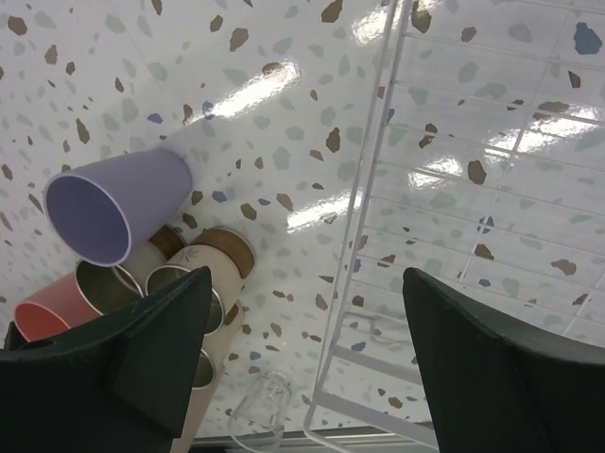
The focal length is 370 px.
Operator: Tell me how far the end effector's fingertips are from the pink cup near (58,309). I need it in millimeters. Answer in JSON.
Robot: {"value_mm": 317}
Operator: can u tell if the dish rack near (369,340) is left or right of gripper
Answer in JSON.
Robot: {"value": "right"}
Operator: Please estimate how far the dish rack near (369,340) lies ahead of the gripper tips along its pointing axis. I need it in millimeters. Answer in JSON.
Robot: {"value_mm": 81}
